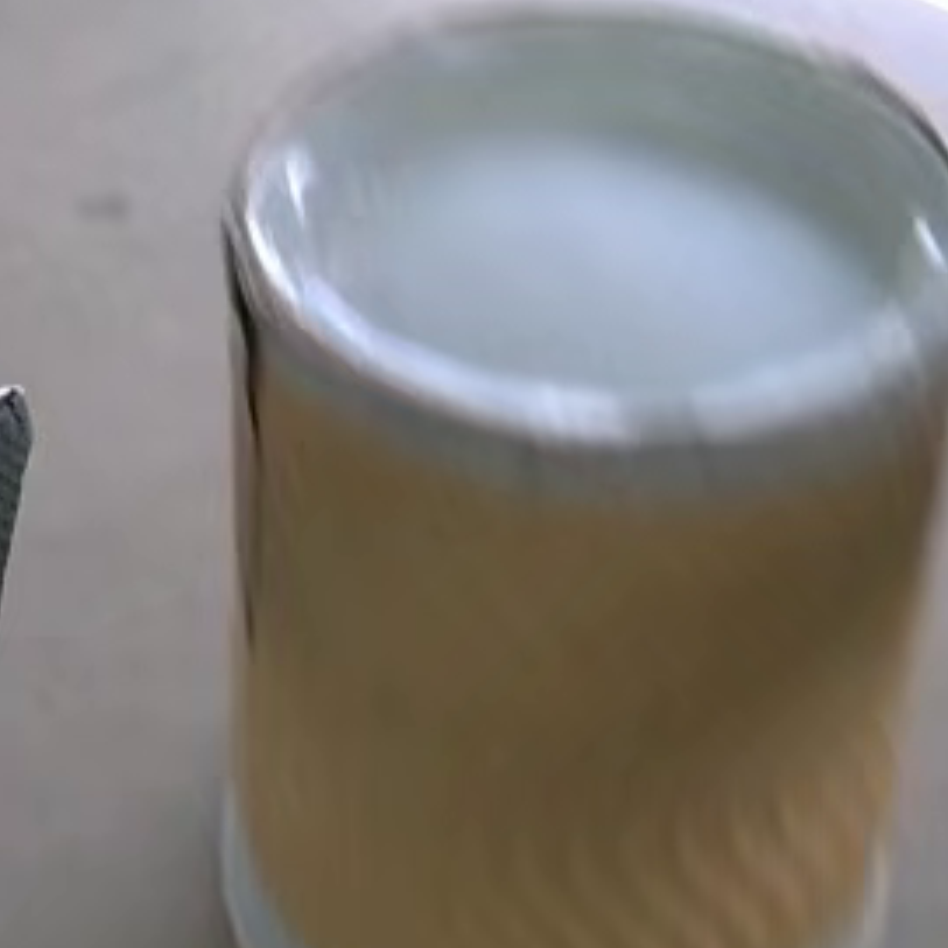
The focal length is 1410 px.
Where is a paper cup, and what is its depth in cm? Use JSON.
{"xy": [606, 292], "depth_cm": 10.1}
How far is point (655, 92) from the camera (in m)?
0.10
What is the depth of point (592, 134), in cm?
10.3
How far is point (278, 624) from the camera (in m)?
0.11
